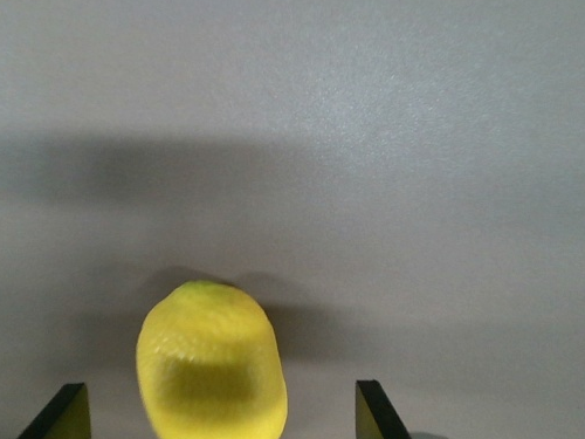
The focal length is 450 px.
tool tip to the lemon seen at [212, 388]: 2 cm
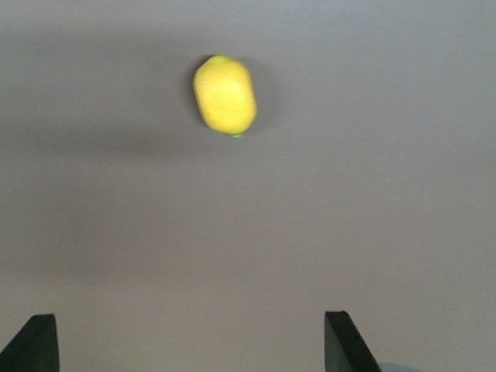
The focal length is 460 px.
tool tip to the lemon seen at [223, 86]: 33 cm
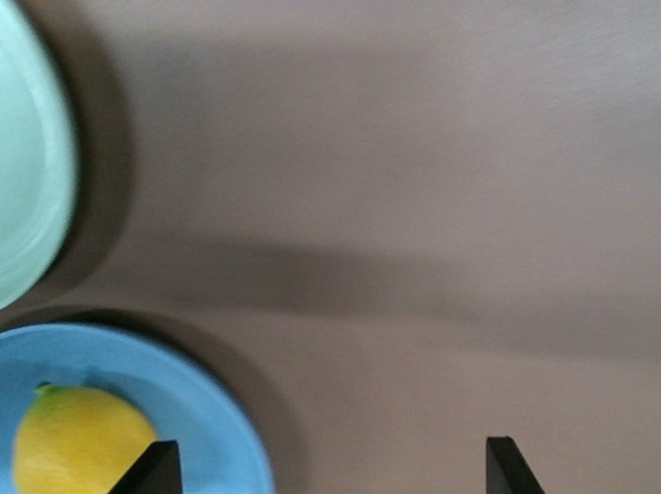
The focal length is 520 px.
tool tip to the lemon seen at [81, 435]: 17 cm
